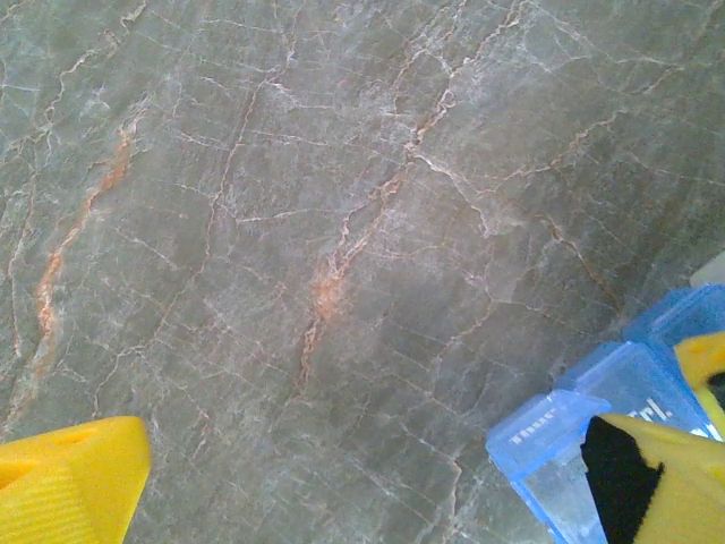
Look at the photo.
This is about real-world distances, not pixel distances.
How far is pixel 644,86 located from pixel 271,494?
0.198 m
Pixel 271,494 and pixel 664,413: which one is nearer to the camera?
pixel 664,413
Please tell me the depth of pixel 644,86 as seen from the camera.
0.157 m
